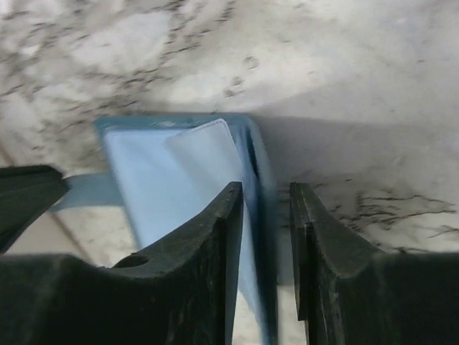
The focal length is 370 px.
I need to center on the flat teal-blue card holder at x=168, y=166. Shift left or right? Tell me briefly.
To center on the flat teal-blue card holder at x=168, y=166, the arm must translate left.
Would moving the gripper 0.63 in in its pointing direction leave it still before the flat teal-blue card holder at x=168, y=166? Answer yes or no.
Yes.
